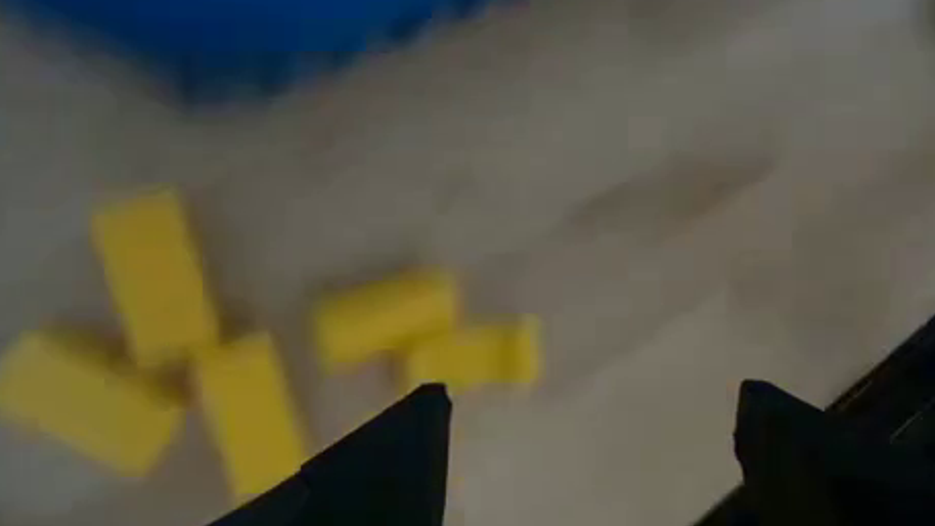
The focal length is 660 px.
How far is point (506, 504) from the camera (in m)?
0.334
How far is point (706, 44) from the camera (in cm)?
37.0
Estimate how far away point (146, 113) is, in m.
0.256
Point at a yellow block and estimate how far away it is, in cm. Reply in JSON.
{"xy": [60, 389], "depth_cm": 21.9}
